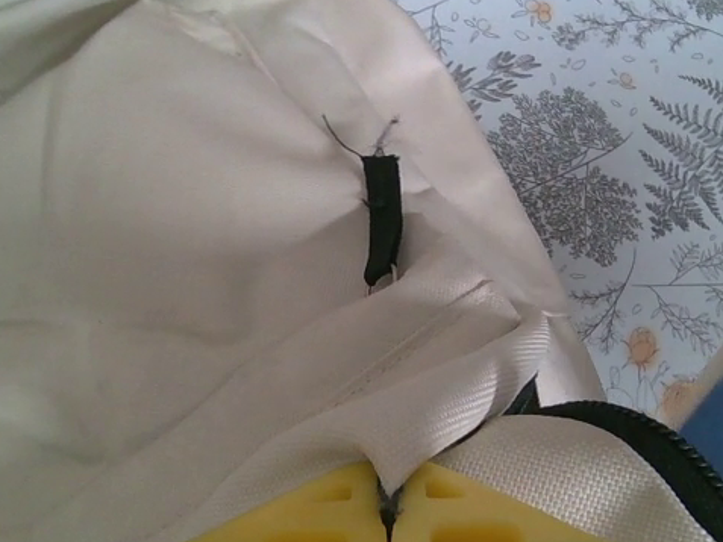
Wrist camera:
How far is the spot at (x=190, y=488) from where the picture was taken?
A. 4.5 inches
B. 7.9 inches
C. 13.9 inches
B.
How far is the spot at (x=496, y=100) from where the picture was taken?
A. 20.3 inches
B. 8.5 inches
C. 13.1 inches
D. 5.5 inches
C.
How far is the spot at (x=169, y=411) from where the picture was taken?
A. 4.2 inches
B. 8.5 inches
B.
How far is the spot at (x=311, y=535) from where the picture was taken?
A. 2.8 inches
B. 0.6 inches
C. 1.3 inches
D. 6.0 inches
A.
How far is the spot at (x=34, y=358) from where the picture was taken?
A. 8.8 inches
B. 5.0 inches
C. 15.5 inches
A.
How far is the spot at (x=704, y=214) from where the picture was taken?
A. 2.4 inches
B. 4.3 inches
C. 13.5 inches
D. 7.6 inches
C.
